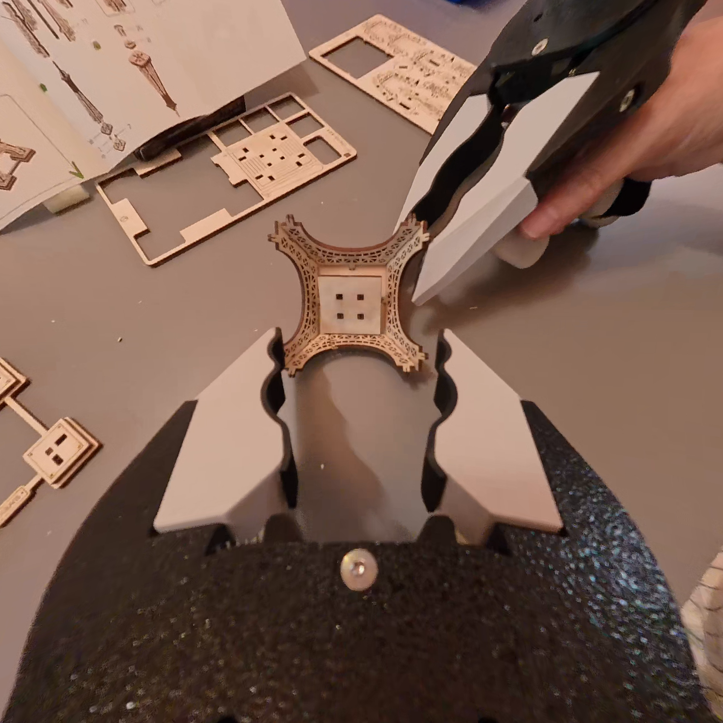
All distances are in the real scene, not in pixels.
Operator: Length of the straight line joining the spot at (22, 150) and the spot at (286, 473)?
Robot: 27.7 cm
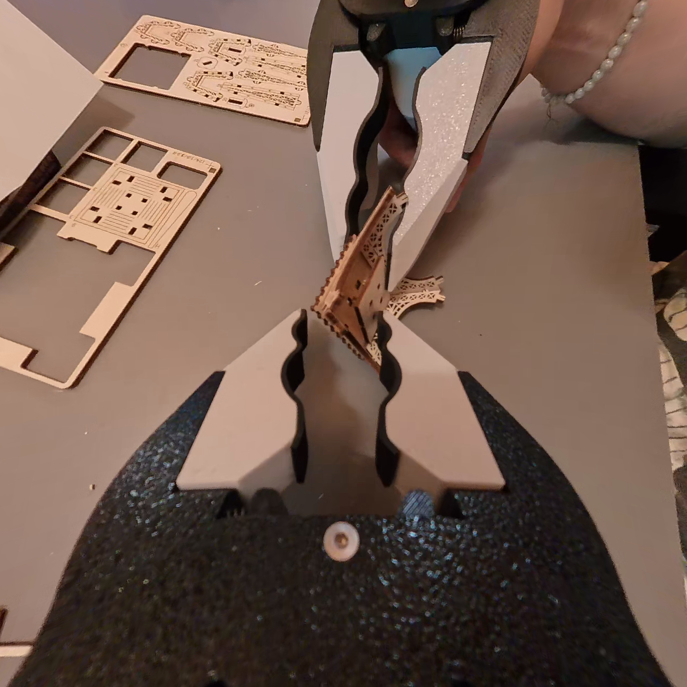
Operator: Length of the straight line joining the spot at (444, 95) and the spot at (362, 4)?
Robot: 5.2 cm
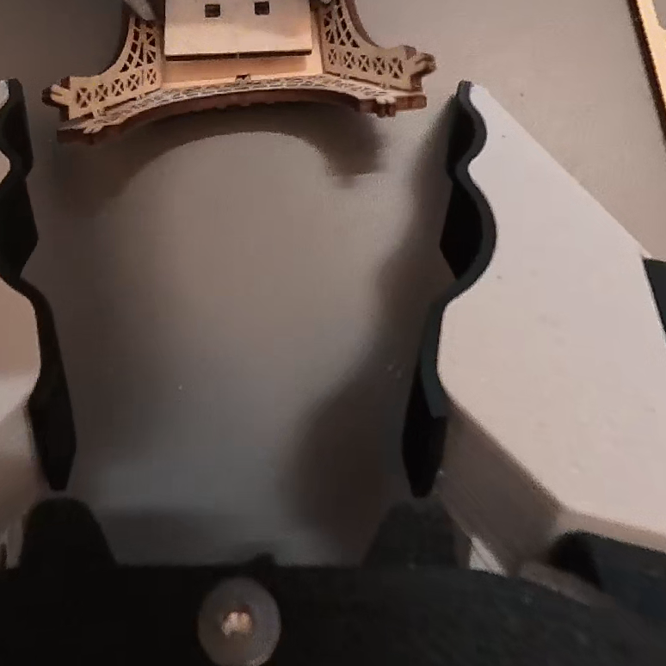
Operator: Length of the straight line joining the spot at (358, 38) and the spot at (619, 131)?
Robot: 5.9 cm
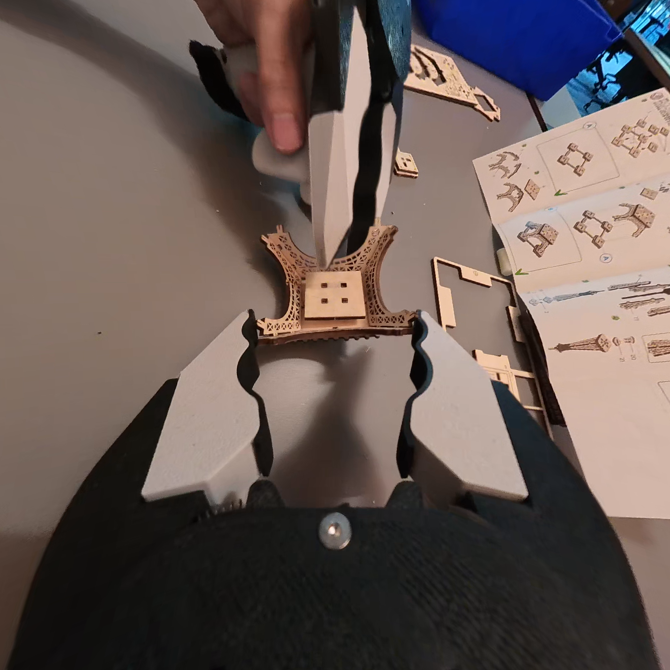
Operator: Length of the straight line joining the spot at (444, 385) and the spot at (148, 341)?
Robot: 13.1 cm
